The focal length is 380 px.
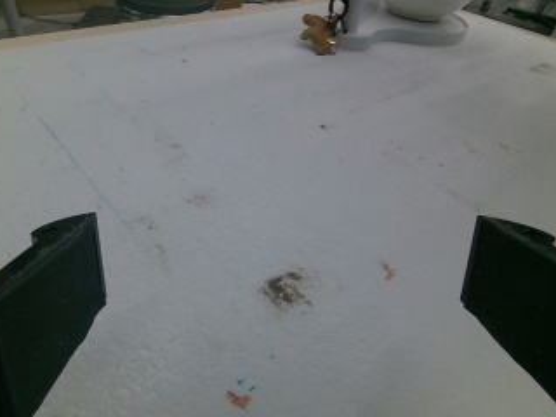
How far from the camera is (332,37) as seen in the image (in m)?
0.42

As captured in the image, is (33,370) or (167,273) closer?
(33,370)

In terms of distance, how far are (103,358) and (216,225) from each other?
0.09m

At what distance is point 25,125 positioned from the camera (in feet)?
0.79

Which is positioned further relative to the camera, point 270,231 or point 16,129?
point 16,129

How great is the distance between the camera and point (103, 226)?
0.616 ft

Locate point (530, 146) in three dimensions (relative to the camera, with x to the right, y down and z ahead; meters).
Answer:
(0.203, -0.050, 0.322)

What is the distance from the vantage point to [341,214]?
223 millimetres

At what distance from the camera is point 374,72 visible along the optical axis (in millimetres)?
394

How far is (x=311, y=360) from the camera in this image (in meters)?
0.15

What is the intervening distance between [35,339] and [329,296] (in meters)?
0.14

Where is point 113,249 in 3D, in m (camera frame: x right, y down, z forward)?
(-0.081, 0.020, 0.178)

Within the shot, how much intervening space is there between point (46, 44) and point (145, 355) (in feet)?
1.10

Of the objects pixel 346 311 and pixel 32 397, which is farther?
pixel 346 311

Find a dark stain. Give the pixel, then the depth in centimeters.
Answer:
(285, 289), 17.8 centimeters

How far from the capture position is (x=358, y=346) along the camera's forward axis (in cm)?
16.3

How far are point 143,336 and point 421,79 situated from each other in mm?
368

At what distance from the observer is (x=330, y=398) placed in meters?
0.14
